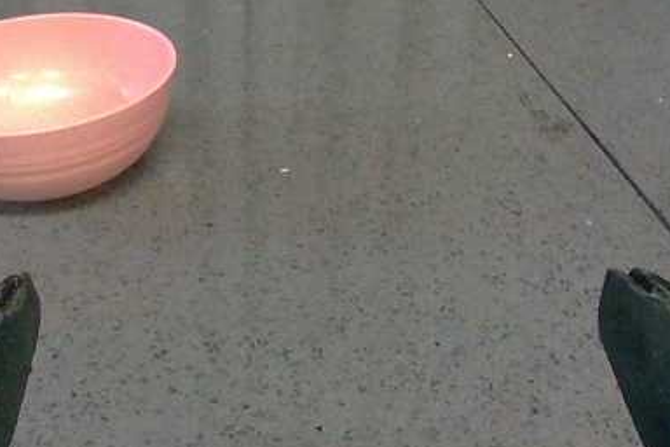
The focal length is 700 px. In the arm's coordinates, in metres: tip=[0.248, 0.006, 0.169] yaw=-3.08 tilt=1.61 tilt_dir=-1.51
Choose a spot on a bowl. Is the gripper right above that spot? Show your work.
Bowl: at (30, 105)
Where the gripper would land: below the picture
Error right in the picture ≈ -0.130 m
Error up in the picture ≈ 0.274 m
Picture right, in the arm's axes = (cos(yaw), sin(yaw)) = (cos(-3.08), sin(-3.08)) = (-0.998, -0.062)
Picture up, in the arm's axes = (-sin(yaw), cos(yaw)) = (0.062, -0.998)
Move = error right × picture right + error up × picture up = -0.130 × (-0.998, -0.062) + 0.274 × (0.062, -0.998) = (0.147, -0.265) m
Goal = tip + move = (0.248, 0.006) + (0.147, -0.265) = (0.395, -0.259) m
Length of the move = √(0.147² + (-0.265)²) = 0.303 m
Lined up (within 0.02 m)? 0.303 ≥ 0.02, so no
